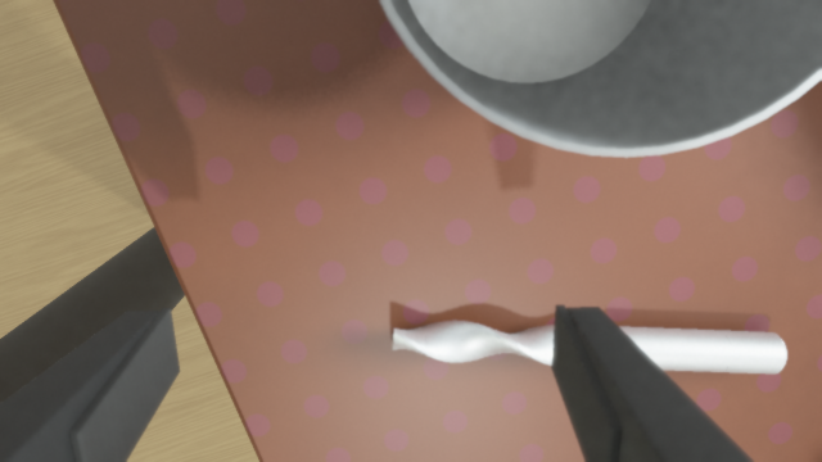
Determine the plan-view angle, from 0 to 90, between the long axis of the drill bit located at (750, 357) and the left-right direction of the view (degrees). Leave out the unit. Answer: 3
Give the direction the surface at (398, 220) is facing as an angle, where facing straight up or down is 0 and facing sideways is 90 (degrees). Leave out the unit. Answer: 0
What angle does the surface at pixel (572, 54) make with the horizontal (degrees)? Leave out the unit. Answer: 0
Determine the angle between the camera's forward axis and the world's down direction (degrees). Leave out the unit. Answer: 15
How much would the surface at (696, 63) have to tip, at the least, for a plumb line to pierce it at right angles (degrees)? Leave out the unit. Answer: 85
